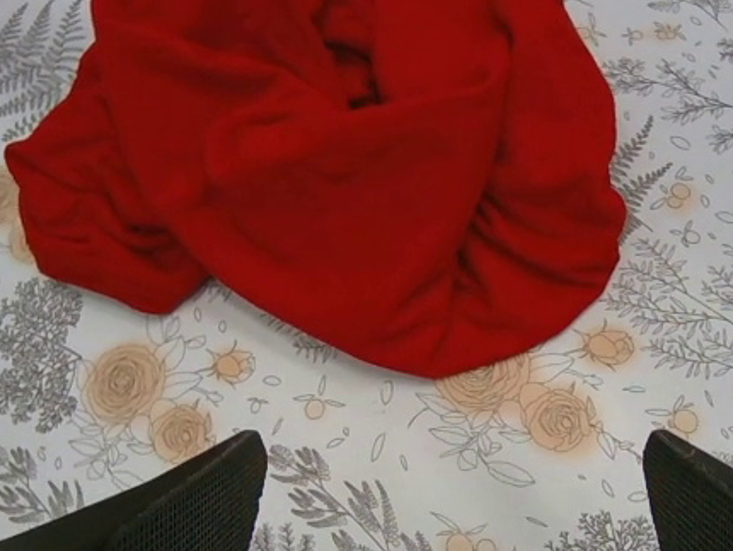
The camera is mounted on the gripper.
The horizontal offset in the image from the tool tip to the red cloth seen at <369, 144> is 3.3 cm to the left.
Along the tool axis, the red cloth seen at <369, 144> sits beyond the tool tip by 14.1 cm.
